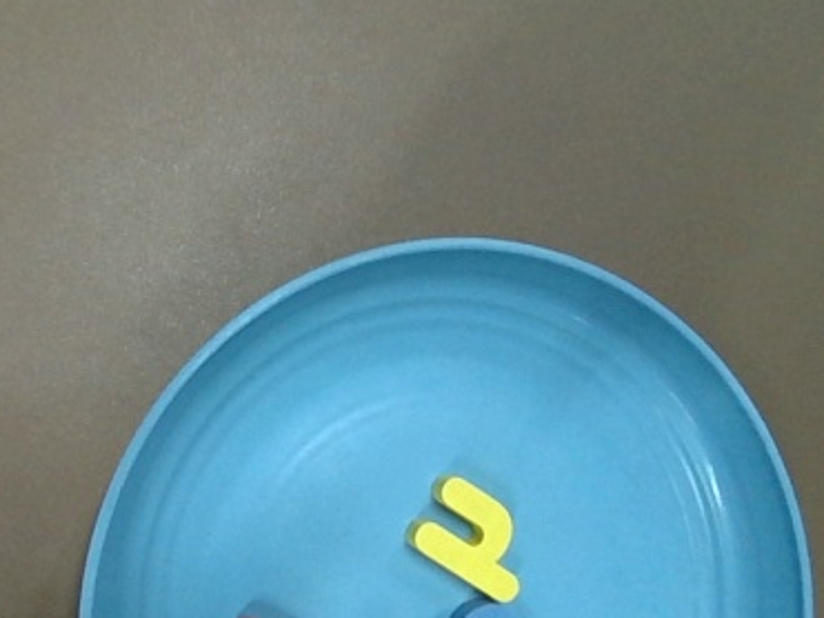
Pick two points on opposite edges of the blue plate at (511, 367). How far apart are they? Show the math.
Physical span ≈ 19.4 cm
Edges: (87, 562), (807, 562)
Span in the image = 807 - 87 = 720 px
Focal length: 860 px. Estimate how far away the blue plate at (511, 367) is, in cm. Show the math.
Distance from the camera = focal length * physical span / span in the image = 860 * 19.4 / 720 = 23.2 cm
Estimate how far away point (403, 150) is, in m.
0.25
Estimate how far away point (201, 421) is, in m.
0.22
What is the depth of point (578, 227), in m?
0.26
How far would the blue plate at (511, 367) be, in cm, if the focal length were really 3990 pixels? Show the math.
Distance from the camera = focal length * physical span / span in the image = 3990 * 19.4 / 720 = 107.5 cm
